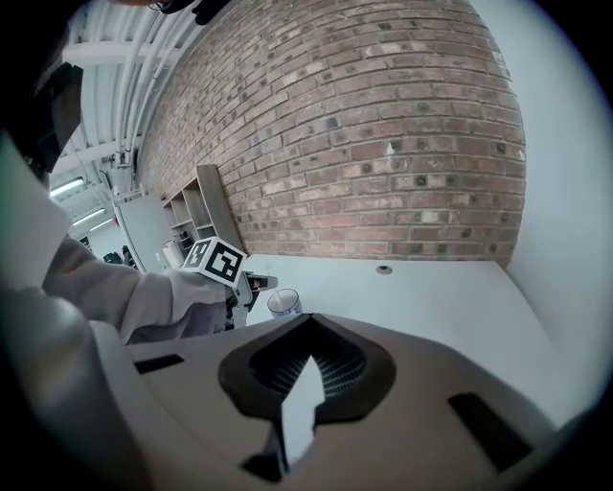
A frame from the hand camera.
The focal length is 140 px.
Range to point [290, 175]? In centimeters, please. Depth: 55.2 centimeters.
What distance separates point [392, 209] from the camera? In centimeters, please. Depth: 45.3 centimeters.
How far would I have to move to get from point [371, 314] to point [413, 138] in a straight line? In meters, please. It comes to 0.534 meters.
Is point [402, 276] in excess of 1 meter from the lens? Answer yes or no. no
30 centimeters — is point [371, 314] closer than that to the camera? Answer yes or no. no
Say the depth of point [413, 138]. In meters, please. I'd say 0.325 meters.
